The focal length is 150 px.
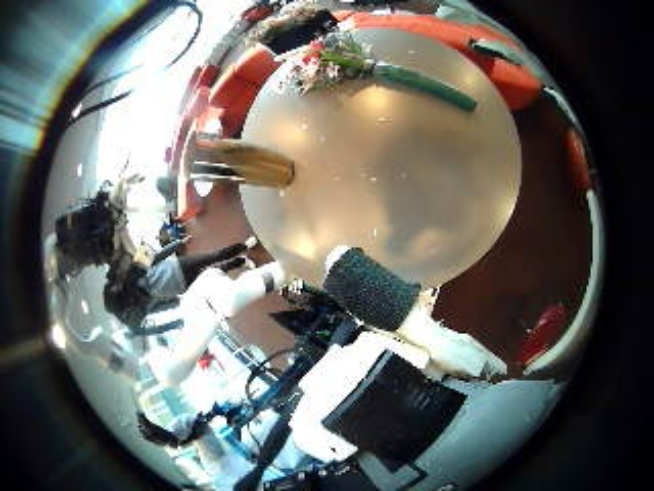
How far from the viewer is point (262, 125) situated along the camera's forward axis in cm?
46.1

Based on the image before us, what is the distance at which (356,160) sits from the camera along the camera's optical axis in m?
0.33

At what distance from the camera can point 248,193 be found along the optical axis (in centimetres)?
55.5

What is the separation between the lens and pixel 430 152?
0.25m

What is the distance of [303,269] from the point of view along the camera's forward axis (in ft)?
1.58

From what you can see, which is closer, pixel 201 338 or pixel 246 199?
pixel 201 338

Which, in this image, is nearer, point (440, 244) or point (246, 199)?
point (440, 244)

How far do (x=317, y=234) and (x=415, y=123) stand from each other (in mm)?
364

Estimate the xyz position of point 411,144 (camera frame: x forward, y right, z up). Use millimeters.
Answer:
(263, 191, 207)

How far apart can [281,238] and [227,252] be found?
151.3cm

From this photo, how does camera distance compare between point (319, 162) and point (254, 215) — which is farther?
point (254, 215)

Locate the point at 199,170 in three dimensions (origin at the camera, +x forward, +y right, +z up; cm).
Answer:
(22.3, -22.9, 13.3)

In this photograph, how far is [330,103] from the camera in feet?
1.08

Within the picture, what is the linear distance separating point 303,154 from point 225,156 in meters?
0.22

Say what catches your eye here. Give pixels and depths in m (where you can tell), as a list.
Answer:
- bouquet (364,66)
- round table (389,185): 0.309 m

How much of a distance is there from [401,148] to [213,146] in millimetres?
381

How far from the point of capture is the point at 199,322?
33.3cm

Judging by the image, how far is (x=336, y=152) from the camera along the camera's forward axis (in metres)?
0.35
